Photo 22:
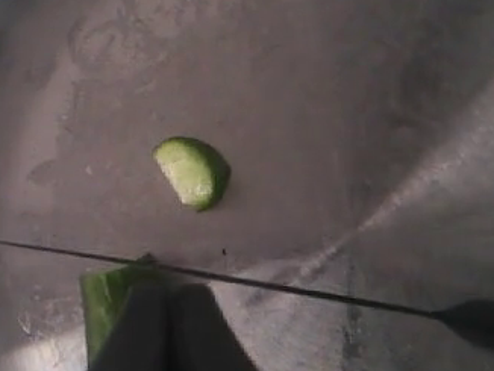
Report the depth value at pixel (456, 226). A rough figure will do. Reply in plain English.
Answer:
Pixel (456, 226) appears at a camera distance of 22cm.
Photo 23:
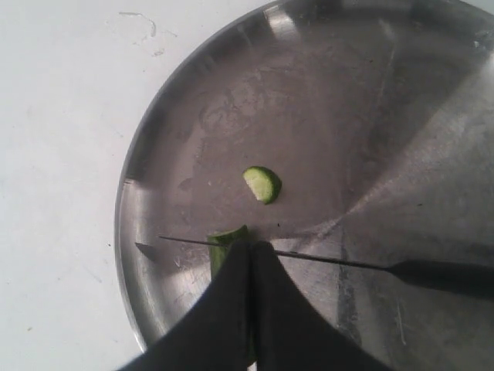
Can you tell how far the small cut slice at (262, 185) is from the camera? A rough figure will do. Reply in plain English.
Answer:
From the viewpoint of this photo, the small cut slice at (262, 185) is 22cm away.
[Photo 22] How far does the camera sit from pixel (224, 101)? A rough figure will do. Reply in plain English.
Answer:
The estimated depth of pixel (224, 101) from the camera is 23cm.
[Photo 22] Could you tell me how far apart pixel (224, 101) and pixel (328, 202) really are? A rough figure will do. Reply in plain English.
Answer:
The Euclidean distance from pixel (224, 101) to pixel (328, 202) measures 4cm.
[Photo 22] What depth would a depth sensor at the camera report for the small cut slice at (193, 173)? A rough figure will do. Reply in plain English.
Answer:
The small cut slice at (193, 173) is at a depth of 22cm.
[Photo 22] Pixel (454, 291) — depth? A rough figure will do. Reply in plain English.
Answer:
Looking through the camera, pixel (454, 291) is about 21cm away.
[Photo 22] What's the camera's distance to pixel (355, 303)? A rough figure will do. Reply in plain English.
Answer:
Pixel (355, 303) is at a depth of 22cm.
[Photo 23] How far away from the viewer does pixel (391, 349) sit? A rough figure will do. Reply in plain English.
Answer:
From the lens, pixel (391, 349) is about 20cm away.
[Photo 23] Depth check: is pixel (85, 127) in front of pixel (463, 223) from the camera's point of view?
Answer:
no
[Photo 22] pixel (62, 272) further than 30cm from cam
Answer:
no
